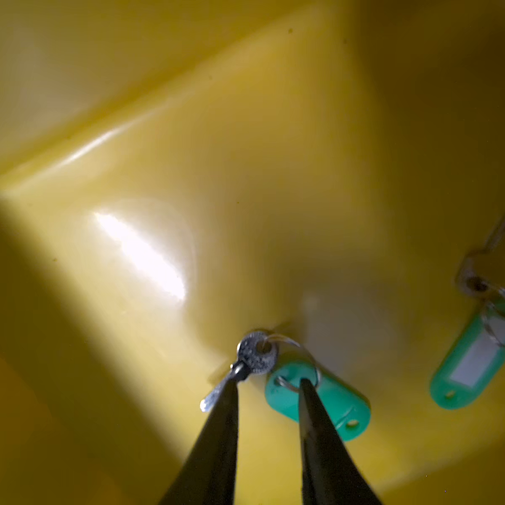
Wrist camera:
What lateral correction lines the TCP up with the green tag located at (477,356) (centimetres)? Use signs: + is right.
8.7

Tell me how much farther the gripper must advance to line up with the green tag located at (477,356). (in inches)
0.9

